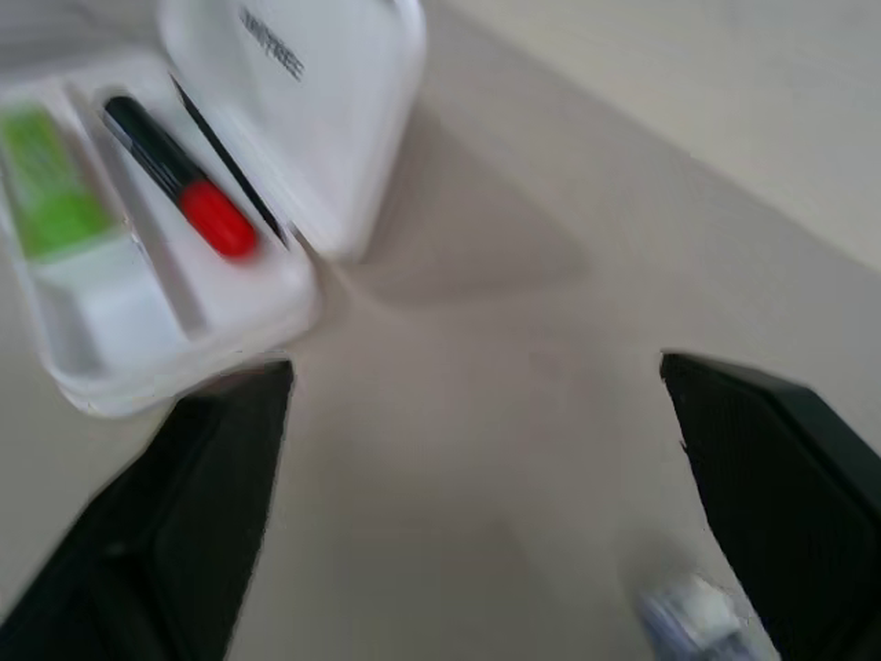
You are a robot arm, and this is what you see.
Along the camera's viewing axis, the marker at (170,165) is 8 in out.
